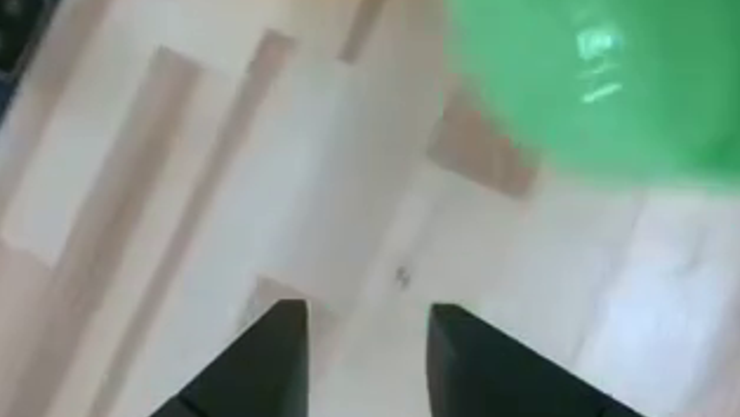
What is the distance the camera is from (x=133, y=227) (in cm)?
33.2

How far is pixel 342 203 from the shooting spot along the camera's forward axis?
1.080 ft

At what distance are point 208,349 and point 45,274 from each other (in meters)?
0.082

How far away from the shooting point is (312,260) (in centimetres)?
32.7

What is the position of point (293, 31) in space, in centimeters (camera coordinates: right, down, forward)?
(-3.5, -7.8, 33.8)

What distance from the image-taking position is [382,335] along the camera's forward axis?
32.3 centimetres

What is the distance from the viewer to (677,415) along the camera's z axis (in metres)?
0.315

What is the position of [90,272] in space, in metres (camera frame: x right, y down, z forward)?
(-0.125, 0.028, 0.331)

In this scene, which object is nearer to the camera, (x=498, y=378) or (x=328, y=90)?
(x=498, y=378)

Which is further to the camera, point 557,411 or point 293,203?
point 293,203

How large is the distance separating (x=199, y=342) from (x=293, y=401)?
10.14 inches

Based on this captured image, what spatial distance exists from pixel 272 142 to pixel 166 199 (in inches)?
2.10

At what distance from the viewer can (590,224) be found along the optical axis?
32.4 cm

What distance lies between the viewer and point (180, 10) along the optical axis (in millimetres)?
341

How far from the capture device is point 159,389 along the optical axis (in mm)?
324

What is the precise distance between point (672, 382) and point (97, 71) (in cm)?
27.8

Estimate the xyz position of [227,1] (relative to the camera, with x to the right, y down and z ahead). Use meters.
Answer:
(-0.065, -0.093, 0.341)

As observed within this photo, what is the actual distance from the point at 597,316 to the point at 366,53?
14.6cm

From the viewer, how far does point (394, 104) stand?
0.333 meters

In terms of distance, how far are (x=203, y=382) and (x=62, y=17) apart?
0.314 m

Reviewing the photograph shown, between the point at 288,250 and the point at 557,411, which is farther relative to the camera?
the point at 288,250
